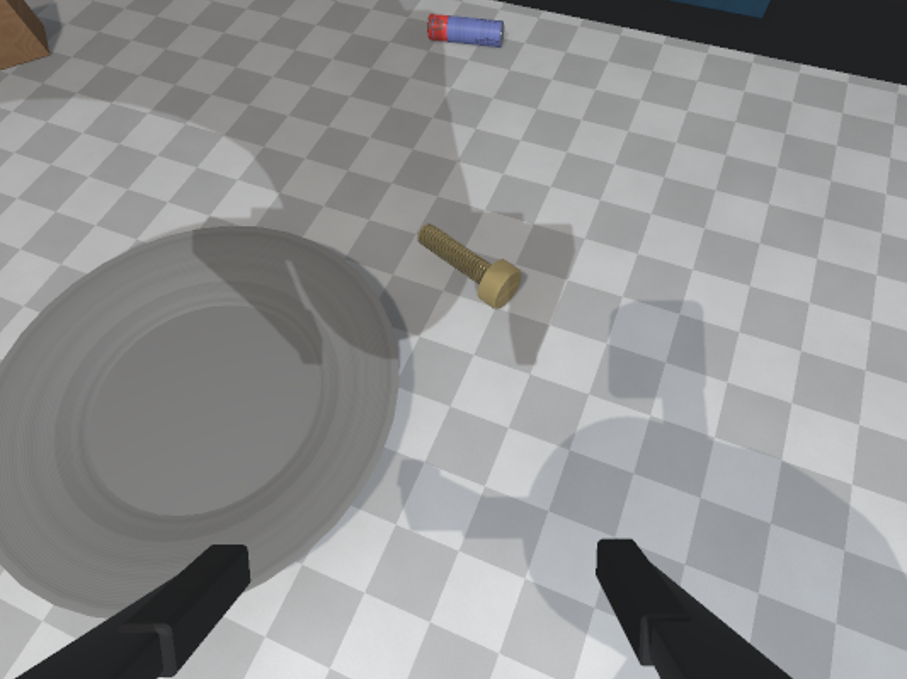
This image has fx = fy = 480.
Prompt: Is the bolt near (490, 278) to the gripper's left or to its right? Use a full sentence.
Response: Aligning the TCP with the bolt near (490, 278) requires a shift to the right.

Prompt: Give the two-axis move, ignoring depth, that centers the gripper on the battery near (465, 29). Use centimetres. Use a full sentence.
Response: The planar move that aligns the end effector with the battery near (465, 29) is 1.0 cm to the right and 24.2 cm up.

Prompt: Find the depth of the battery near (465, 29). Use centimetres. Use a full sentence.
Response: The estimated depth of the battery near (465, 29) from the camera is 32.0 cm.

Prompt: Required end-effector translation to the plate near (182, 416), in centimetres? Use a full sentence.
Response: Using the gripper's own axes, the move from the fingertips to the plate near (182, 416) is 12.3 cm to the left, 1.0 cm up and 12.2 cm forward.

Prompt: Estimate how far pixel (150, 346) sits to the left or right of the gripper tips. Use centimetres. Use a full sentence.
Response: I need to move sideways to line up with pixel (150, 346), and the move is 14.7 cm to the left.

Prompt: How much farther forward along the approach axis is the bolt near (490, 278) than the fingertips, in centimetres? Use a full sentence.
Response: To be level with the bolt near (490, 278), the gripper must still advance 13.2 cm.

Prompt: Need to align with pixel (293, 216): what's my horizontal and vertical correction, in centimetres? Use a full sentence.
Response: Pointing the fingers straight at pixel (293, 216) calls for a shift of 8.8 cm to the left and 11.2 cm up.

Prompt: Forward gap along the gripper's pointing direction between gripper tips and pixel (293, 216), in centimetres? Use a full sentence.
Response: The approach-axis offset between the TCP and pixel (293, 216) is 19.0 cm.

